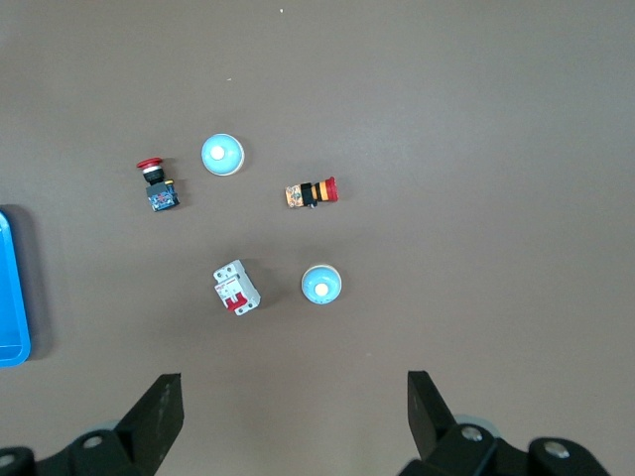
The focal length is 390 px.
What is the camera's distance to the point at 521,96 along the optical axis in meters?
0.584

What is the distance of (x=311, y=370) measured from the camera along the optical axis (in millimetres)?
649

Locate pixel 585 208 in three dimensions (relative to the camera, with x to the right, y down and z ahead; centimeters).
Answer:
(42.4, -4.9, 60.6)

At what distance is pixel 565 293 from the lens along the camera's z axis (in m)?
0.625

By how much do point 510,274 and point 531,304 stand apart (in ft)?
0.211

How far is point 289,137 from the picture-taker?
597 mm

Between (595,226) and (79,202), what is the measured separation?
2.724ft

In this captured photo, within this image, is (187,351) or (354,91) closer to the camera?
(354,91)

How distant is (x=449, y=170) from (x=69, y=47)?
61.5cm

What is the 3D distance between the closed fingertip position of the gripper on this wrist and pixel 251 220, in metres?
0.471

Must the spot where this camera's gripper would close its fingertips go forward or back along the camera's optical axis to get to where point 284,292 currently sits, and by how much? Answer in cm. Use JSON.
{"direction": "forward", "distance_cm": 46.7}

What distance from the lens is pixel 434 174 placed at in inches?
23.69

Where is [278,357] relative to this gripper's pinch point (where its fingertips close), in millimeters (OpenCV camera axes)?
(-59, 139, 483)

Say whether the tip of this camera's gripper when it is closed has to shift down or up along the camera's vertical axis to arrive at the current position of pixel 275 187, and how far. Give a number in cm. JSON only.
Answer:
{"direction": "up", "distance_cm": 14.1}

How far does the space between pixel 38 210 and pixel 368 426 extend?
658 mm

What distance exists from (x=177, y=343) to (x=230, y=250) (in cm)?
18.7

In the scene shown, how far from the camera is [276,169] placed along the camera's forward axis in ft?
1.981

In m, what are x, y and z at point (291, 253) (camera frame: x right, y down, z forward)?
(-0.046, 0.023, 0.622)

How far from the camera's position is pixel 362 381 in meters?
0.651

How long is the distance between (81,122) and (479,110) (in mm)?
620

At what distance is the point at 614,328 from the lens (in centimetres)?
63.2

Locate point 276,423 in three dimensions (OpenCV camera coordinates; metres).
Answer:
(-0.075, 0.321, 0.664)

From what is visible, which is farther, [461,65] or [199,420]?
[199,420]

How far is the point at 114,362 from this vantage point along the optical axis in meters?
0.652

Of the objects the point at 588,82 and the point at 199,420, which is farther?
the point at 199,420
